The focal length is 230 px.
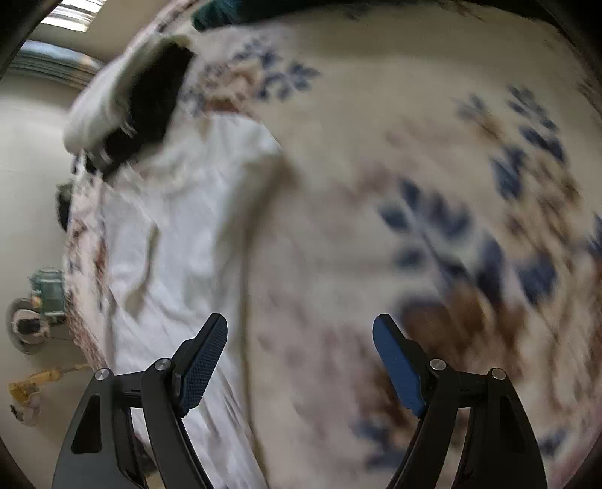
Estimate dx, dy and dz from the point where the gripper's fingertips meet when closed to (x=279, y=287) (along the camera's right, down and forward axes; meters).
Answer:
(-0.016, -0.008, 0.070)

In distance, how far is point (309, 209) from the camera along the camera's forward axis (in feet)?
0.636

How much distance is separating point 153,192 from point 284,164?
219 mm

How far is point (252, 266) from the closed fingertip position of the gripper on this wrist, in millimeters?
99

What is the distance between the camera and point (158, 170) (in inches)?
11.16

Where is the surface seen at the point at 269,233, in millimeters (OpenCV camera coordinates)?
(-24, -20, 209)

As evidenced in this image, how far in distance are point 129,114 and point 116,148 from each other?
70 mm

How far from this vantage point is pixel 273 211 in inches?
8.24

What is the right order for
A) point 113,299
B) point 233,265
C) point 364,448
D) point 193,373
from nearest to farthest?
point 193,373 < point 364,448 < point 233,265 < point 113,299

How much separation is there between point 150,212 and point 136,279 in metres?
0.109

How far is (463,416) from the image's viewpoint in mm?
110

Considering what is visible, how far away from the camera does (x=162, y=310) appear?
10.96 inches

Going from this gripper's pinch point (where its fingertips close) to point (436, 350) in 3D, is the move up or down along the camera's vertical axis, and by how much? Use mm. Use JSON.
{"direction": "down", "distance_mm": 33}

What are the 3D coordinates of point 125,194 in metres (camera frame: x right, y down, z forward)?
(-0.316, -0.112, 0.328)

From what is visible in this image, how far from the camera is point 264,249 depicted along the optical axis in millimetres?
210

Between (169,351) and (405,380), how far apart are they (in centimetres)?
30.8

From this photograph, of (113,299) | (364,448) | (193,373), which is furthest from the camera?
(113,299)

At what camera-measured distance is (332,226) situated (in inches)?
7.22

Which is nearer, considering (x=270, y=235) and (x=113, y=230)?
(x=270, y=235)

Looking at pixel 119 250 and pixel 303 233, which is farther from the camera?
pixel 119 250

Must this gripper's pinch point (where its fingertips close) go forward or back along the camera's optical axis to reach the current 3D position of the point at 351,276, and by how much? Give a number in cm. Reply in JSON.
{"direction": "forward", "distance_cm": 4.4}

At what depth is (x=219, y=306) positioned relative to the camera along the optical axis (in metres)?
0.221

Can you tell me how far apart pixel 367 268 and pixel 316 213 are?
0.062 meters

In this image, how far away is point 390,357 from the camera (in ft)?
0.274

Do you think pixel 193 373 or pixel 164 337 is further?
pixel 164 337

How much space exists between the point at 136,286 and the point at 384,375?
0.358 meters

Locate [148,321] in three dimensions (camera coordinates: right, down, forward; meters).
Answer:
(-0.223, 0.099, 0.286)
